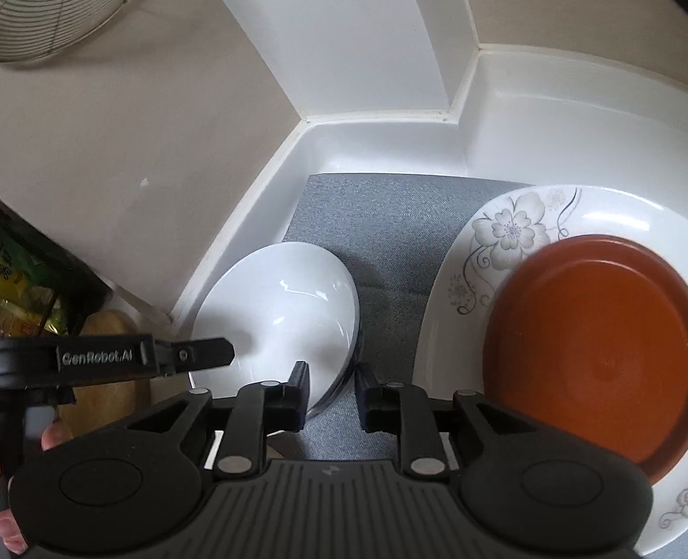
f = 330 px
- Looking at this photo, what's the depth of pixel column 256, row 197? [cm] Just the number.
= 25.9
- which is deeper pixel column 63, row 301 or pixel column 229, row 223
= pixel column 63, row 301
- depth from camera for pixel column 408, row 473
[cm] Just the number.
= 5.4
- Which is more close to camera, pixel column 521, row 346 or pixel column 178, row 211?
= pixel column 521, row 346
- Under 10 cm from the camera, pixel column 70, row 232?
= no
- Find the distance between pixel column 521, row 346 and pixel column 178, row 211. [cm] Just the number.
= 23.9
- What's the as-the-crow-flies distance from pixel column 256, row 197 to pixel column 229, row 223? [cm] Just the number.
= 3.1
